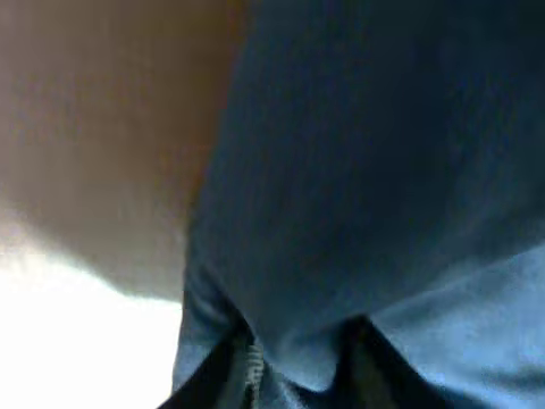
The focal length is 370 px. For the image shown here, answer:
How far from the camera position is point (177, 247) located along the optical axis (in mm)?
86

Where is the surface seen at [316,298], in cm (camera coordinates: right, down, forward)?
(1.2, 2.5, 10.0)

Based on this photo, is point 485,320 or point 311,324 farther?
point 485,320

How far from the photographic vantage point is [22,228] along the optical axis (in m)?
0.075

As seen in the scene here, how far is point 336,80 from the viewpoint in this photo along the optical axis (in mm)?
77

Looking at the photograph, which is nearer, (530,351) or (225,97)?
(225,97)

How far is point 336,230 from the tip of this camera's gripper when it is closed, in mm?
29

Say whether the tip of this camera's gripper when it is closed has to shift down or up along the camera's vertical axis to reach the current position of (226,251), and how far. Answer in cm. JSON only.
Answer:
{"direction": "up", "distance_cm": 2.3}

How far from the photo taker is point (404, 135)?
88 millimetres

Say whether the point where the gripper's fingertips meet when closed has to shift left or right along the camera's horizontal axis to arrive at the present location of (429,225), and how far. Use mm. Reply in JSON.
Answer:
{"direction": "right", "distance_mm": 38}

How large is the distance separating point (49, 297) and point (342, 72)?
0.261ft

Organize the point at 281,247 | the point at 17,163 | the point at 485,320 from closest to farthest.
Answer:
the point at 17,163
the point at 281,247
the point at 485,320

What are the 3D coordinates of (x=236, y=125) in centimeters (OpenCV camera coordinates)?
(-0.7, -1.6, 7.7)

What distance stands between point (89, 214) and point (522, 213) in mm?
119

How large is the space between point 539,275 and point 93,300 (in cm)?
14.4

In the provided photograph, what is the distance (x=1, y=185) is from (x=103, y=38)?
0.109 ft

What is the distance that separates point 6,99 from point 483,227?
0.393ft

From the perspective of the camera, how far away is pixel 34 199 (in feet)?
0.241

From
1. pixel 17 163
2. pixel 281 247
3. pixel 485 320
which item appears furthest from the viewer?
pixel 485 320

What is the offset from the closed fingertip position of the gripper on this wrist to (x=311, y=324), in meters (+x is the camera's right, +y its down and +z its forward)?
(0.004, -0.002, 0.003)

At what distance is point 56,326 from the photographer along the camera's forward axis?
0.088 meters

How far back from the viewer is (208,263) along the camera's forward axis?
0.089m

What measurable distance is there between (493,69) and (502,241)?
0.186 feet

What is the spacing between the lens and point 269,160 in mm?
83

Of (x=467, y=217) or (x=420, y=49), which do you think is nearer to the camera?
(x=420, y=49)

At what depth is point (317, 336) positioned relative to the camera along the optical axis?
0.097m

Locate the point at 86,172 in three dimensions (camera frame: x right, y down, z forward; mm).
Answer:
(-35, -6, 73)
